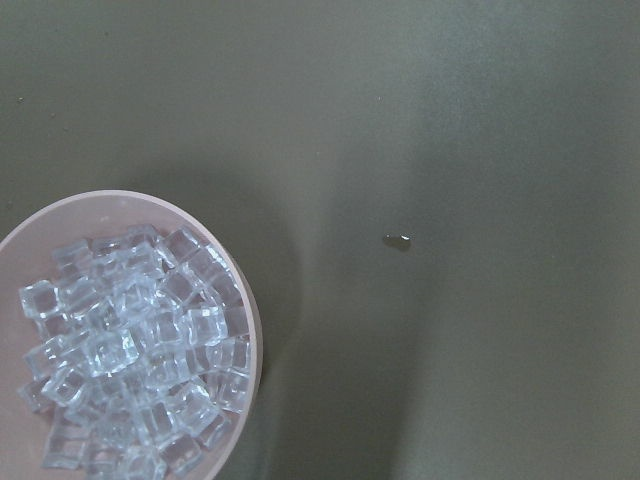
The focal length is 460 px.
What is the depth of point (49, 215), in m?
0.299
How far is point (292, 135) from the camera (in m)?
0.373
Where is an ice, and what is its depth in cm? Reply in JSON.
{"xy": [38, 297], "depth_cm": 32.8}
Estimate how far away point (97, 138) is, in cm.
40.7
